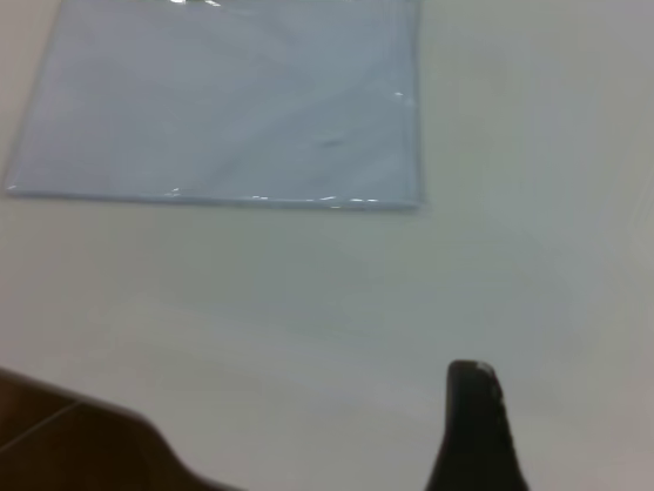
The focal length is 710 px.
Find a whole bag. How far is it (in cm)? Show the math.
Position in the image: (222, 92)
Endpoints: (34, 90), (416, 97)
Size in the image = √((416 − 34)² + (97 − 90)²) = 382 px
True size ≈ 31.2 cm
Distance from the camera = focal length × true size / size in the image = 710 × 31.2 / 382 = 58.0 cm
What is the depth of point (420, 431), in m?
0.462
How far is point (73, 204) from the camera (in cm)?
53.1
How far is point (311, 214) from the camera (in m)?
0.541
